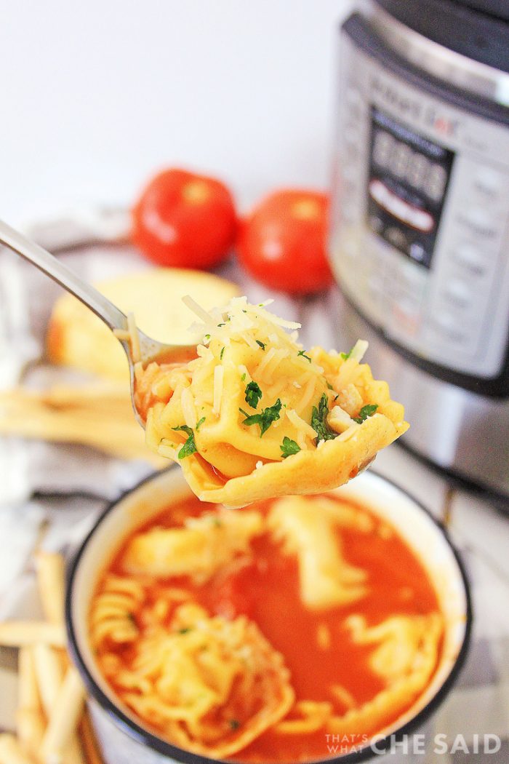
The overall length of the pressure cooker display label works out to 7.1 cm.
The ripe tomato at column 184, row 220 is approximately 6.9 cm in width.
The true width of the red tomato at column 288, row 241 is 6.5 cm.
